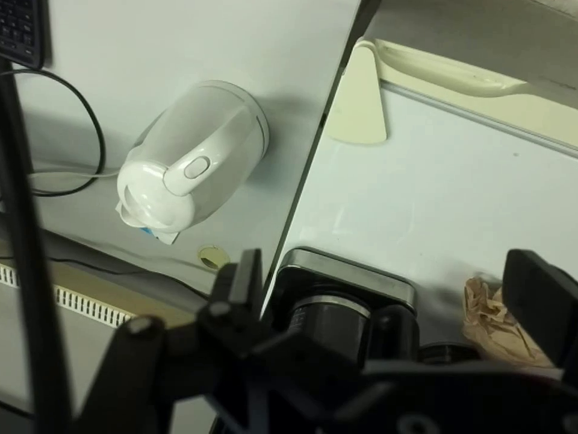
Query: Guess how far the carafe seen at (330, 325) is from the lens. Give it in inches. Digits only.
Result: 21.5
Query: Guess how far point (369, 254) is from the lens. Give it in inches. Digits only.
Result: 22.6
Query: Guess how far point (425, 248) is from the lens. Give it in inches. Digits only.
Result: 21.5
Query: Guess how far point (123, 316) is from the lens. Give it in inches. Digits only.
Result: 34.2
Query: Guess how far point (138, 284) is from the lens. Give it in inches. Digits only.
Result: 39.8
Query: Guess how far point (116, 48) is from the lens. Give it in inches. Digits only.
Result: 30.2
